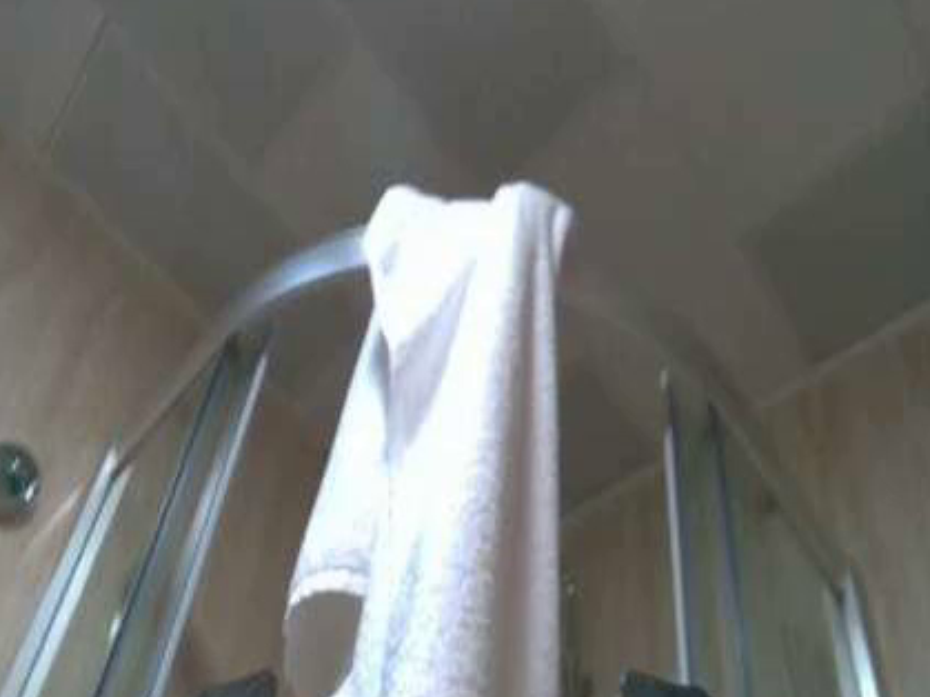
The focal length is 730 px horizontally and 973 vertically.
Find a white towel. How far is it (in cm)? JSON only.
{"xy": [429, 562], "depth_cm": 46.4}
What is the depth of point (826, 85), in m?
1.008
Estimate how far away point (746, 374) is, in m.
1.287
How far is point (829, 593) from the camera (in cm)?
100.6
